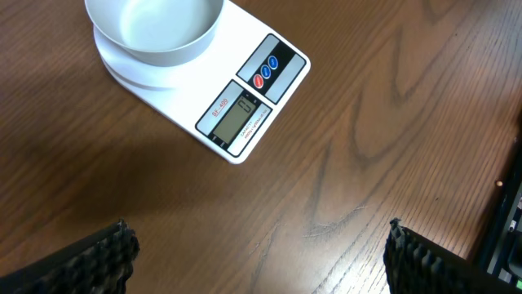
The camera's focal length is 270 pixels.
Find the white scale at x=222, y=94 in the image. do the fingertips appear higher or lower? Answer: lower
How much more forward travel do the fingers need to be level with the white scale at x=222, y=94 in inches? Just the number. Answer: 8.1
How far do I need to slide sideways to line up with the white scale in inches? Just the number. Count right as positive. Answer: -1.7
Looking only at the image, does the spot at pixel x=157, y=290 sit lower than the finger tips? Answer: yes
